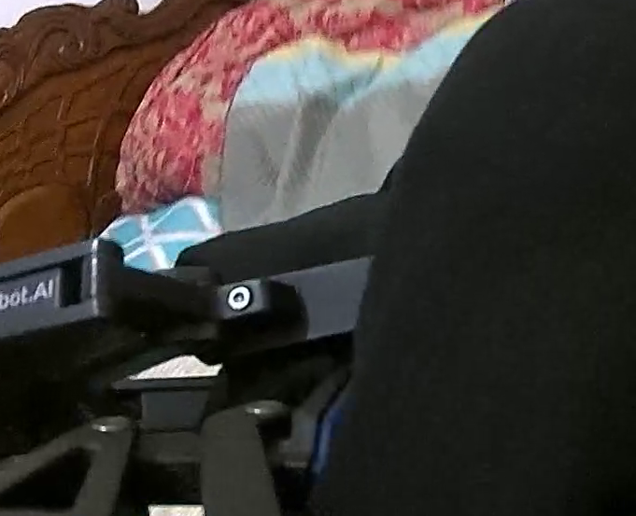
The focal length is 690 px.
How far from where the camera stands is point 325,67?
0.917 metres

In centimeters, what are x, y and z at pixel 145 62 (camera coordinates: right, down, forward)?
(-33.7, -35.8, 126.9)

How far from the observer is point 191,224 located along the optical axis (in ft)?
3.115

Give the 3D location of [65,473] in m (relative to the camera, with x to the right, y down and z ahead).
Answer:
(-0.034, 0.028, 0.085)

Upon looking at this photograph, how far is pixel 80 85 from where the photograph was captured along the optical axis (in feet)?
3.863

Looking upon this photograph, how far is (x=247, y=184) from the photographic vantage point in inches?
36.44

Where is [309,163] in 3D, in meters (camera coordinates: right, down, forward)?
(-0.012, -0.116, 0.869)

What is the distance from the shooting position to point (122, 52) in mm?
1245

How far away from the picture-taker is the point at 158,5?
1.321 metres

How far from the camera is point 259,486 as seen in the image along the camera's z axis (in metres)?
0.078

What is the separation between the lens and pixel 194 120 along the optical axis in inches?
39.20

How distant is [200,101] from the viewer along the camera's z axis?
1010 mm
